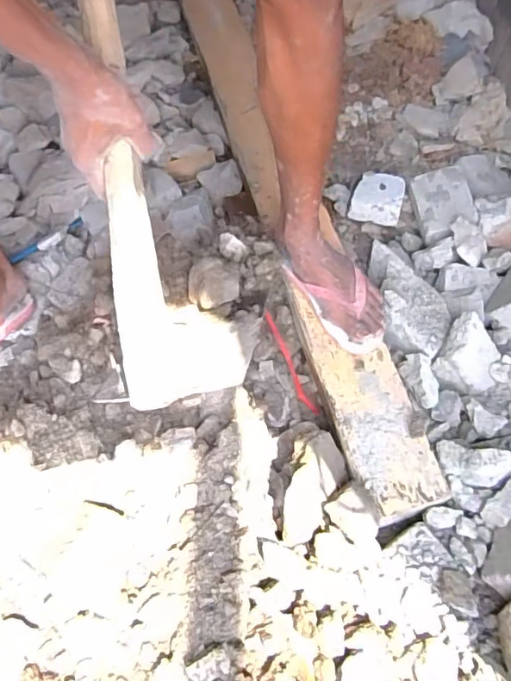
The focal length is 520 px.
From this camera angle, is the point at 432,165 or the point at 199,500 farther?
the point at 432,165

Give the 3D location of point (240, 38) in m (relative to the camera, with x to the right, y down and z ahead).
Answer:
(-0.031, -0.653, 1.134)

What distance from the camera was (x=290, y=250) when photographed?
0.808 metres

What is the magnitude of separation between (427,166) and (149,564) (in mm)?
930

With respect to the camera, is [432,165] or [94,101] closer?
[94,101]

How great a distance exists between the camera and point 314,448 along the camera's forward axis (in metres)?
0.686

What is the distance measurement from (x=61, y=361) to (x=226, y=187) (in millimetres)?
511

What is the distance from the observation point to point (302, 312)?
0.842 m

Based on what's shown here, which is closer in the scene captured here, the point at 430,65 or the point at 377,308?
the point at 377,308

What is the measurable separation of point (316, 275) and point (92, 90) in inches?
16.66

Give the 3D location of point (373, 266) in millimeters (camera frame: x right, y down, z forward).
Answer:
(212, -133, 935)

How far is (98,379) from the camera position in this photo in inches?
28.90

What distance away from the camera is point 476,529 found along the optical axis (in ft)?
2.271

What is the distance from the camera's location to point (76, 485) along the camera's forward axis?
66.1 cm

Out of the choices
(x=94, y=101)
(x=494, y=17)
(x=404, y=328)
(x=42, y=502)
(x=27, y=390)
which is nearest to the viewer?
(x=94, y=101)

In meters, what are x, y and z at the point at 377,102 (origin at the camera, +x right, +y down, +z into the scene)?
(0.278, -0.542, 1.187)

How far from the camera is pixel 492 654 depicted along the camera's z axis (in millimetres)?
632

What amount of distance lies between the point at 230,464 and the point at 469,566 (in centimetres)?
32.3

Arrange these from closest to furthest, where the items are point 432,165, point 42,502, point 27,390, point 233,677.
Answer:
point 233,677
point 42,502
point 27,390
point 432,165

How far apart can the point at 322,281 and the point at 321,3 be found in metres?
0.381

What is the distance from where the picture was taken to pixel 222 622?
566 mm

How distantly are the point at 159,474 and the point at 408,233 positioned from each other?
65.6 centimetres

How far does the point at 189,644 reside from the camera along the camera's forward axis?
0.571 metres
